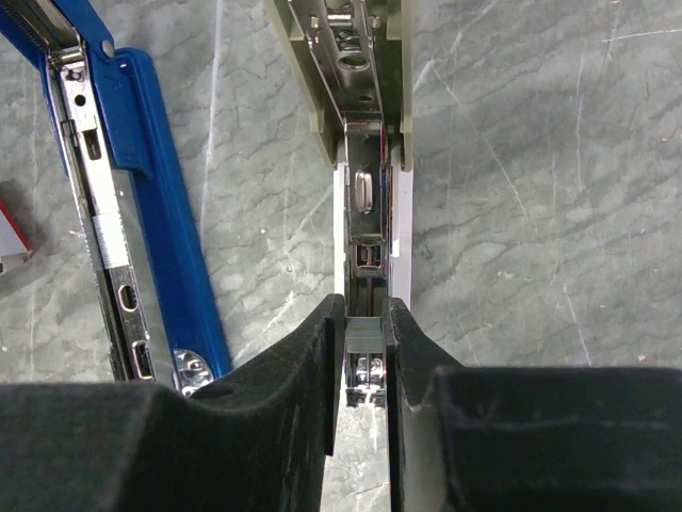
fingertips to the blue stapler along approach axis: 2.5 in
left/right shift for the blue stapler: Left: 3.6 in
